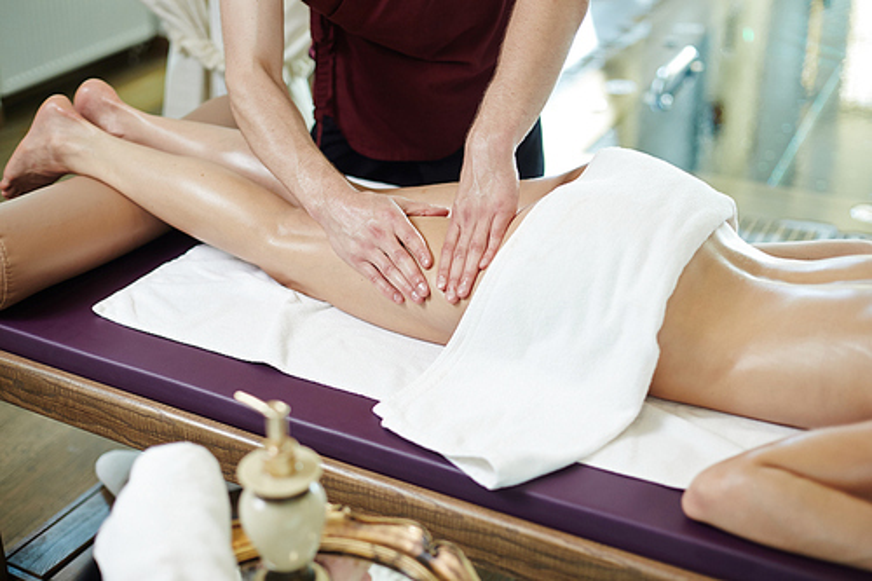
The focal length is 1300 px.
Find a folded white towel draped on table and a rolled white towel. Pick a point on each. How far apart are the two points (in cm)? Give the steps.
Folded white towel draped on table: at (508, 337), depth: about 196.3 cm
Rolled white towel: at (170, 520), depth: about 151.9 cm
Gap in the image plane: about 46.6 cm
Depth gap = 196.3 - 151.9 = 44.4 cm
Distance = sqrt(gap in the image plane^2 + depth gap^2) = sqrt(46.6^2 + 44.4^2) = 64.4 cm
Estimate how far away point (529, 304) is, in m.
1.945
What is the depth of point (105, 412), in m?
2.066
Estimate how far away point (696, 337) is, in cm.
192.5
